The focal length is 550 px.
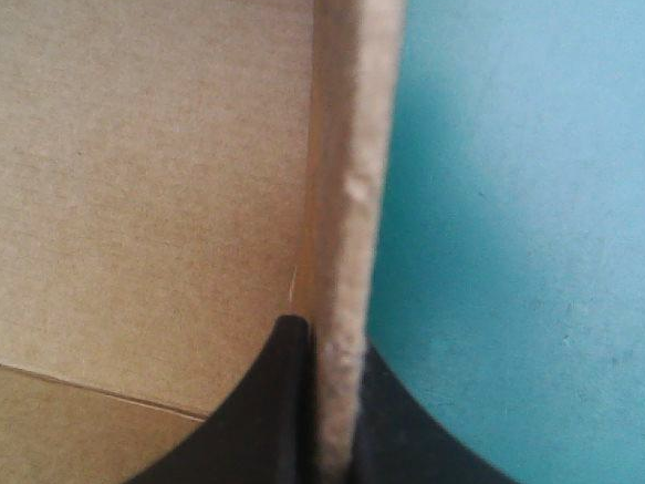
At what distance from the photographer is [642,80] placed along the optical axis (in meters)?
0.23

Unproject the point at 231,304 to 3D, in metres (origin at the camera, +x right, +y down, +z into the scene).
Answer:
(-0.031, 0.021, 0.186)

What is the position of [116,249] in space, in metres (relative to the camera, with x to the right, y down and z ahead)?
(-0.072, 0.003, 0.190)

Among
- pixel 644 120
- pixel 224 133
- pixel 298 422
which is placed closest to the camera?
pixel 298 422

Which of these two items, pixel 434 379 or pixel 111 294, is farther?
pixel 434 379

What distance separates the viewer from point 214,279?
185mm

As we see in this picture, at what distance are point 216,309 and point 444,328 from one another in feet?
0.37

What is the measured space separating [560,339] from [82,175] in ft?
0.67

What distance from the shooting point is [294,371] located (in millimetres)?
94

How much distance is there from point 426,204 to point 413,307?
0.05 m

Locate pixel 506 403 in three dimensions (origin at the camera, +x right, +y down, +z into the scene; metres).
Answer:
(0.080, 0.071, 0.247)

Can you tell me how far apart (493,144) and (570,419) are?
12.2 centimetres

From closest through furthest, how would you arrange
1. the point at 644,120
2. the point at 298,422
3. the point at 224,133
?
1. the point at 298,422
2. the point at 224,133
3. the point at 644,120

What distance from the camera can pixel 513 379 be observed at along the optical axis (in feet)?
0.81

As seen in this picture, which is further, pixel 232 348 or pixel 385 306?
pixel 385 306

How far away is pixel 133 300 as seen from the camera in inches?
7.56

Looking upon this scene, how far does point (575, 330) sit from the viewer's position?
23.9cm

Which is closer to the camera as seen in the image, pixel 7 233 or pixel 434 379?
pixel 7 233

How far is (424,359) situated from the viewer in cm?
25.6

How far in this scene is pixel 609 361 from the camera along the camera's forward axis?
0.24m

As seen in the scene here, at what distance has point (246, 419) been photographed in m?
0.08

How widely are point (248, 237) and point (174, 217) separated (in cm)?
2.7

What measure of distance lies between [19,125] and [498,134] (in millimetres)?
194
